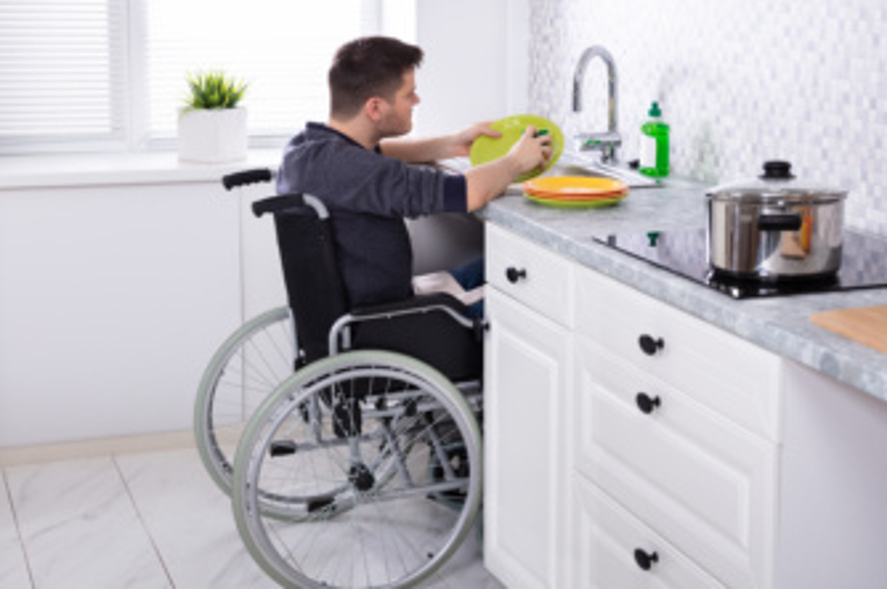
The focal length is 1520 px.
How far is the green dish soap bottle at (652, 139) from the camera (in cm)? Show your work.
Edge pixels: (654, 100), (654, 178)
Physical size ≈ 18.4 cm
Apparent size = 178 − 100 = 78 px
Depth = focal length × physical size / apparent size = 1520 × 18.4 / 78 = 358.6 cm
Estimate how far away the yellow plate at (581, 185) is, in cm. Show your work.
Edge pixels: (522, 187), (627, 187)
Physical size ≈ 22.4 cm
Apparent size = 627 − 522 = 105 px
Depth = focal length × physical size / apparent size = 1520 × 22.4 / 105 = 324.3 cm
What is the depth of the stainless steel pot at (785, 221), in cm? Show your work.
Edge pixels: (707, 221), (844, 221)
Physical size ≈ 21.7 cm
Apparent size = 844 − 707 = 137 px
Depth = focal length × physical size / apparent size = 1520 × 21.7 / 137 = 240.8 cm
